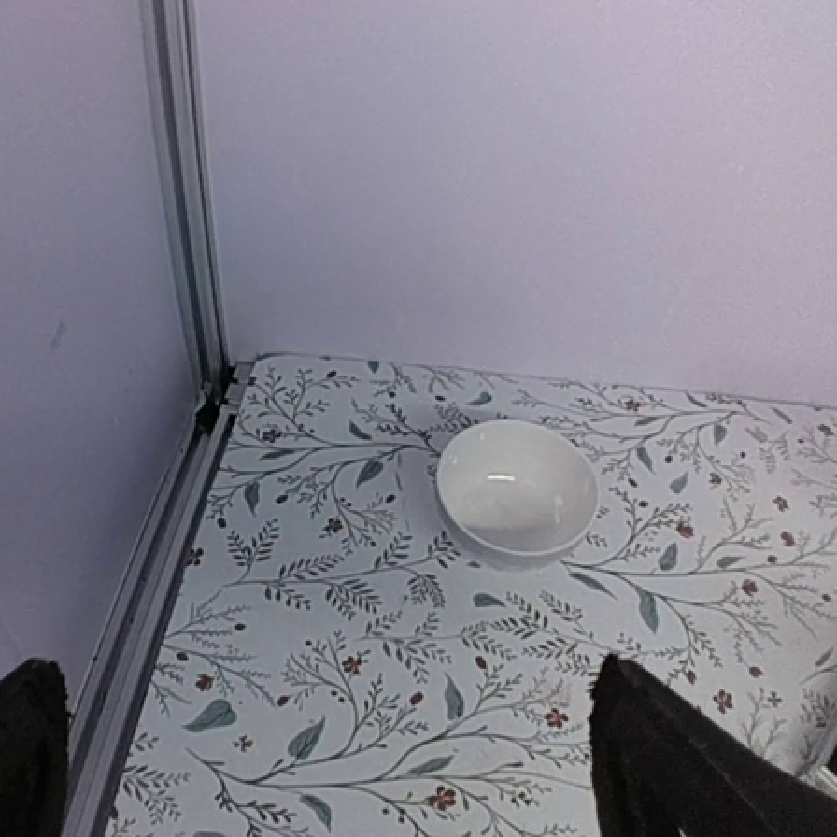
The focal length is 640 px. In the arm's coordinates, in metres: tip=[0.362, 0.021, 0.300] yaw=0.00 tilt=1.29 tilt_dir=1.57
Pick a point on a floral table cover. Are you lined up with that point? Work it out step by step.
Floral table cover: pixel (359, 679)
Where the gripper would land, going straight down: below the image
Offset right in the image ~ 0.021 m
Offset up in the image ~ 0.122 m
Image right, in the arm's axes = (cos(yaw), sin(yaw)) = (cos(0.00), sin(0.00)) = (1.000, 0.000)
Image up, in the arm's axes = (-sin(yaw), cos(yaw)) = (0.000, 1.000)
Move = offset right * image right + offset up * image up = 0.021 * (1.000, 0.000) + 0.122 * (0.000, 1.000) = (0.021, 0.122) m
Goal = tip + move = (0.362, 0.021) + (0.021, 0.122) = (0.383, 0.143) m
Distance to move = sqrt(0.021**2 + 0.122**2) = 0.124 m
Lined up (within 0.02 m)? 0.124 >= 0.02, so no
